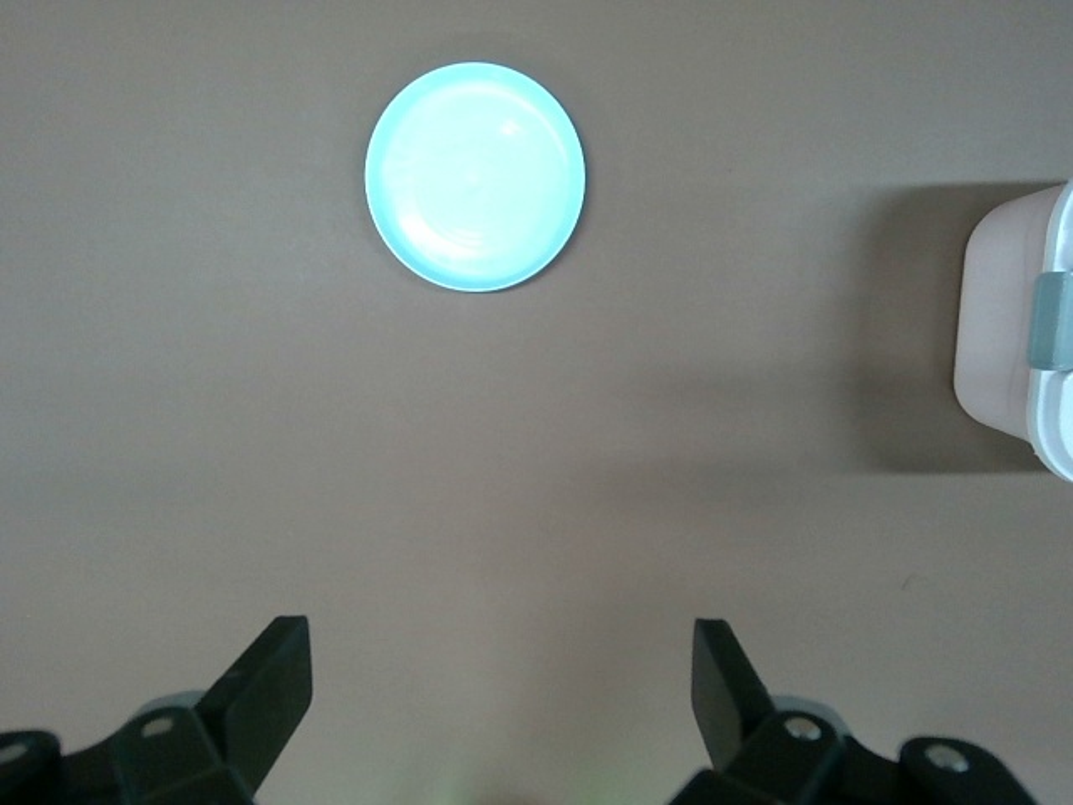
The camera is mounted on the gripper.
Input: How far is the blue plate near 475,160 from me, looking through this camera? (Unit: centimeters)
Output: 55.5 centimeters.
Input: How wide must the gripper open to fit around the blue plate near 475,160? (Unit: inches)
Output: Probably around 7.3 inches.
